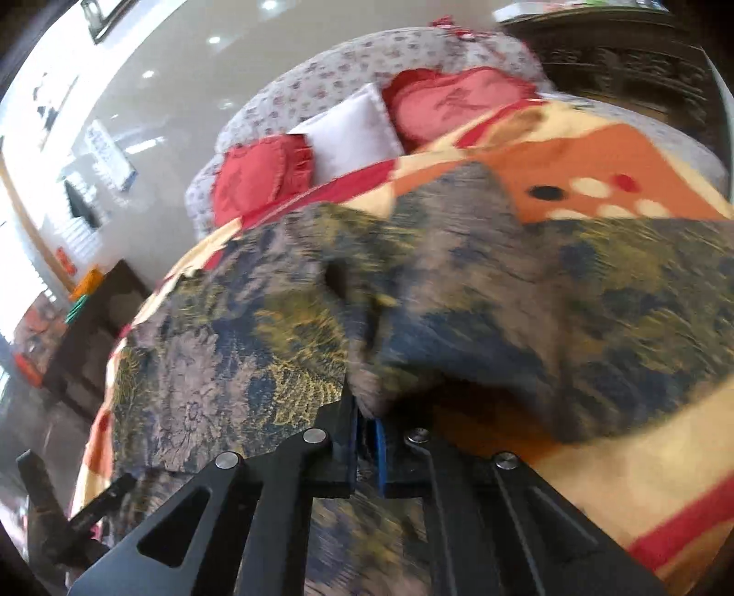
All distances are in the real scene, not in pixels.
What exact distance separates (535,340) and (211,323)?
0.790ft

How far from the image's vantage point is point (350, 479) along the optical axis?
6.5 cm

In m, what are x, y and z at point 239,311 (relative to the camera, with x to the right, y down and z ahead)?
(-0.101, 0.003, 0.208)

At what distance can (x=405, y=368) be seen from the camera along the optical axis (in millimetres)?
99

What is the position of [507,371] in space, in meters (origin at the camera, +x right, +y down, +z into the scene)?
(0.048, 0.021, 0.086)

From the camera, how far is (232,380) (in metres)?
0.178

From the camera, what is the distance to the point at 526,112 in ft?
0.867

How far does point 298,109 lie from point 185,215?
3.013 ft

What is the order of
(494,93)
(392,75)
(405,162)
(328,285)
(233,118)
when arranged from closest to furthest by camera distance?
(328,285)
(405,162)
(494,93)
(392,75)
(233,118)

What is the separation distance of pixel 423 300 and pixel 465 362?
2.8 cm

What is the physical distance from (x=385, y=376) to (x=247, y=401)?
0.112 meters

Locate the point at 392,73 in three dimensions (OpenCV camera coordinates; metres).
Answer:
(0.075, -0.681, 0.607)

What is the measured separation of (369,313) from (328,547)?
0.114m

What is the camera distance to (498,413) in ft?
0.346

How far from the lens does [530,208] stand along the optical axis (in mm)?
167

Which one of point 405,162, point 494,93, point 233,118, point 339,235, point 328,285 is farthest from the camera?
point 233,118

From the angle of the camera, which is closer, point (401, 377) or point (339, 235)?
point (401, 377)

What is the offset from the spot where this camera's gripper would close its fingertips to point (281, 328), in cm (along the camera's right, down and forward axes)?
(-5.6, -2.4, 4.7)

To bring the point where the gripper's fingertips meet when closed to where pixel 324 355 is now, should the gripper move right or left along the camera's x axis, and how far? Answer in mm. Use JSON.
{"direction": "left", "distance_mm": 24}

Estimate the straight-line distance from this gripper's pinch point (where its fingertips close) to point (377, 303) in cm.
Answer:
4.0

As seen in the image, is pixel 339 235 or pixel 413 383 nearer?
pixel 413 383

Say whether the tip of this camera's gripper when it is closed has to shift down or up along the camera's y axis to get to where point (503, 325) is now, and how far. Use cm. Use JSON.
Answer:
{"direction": "up", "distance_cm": 3.1}

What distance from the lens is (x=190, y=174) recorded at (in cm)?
106.1

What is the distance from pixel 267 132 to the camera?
725 mm

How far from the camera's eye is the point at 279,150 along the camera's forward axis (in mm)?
581

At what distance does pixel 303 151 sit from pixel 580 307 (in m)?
0.662

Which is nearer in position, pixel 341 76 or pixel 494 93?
pixel 494 93
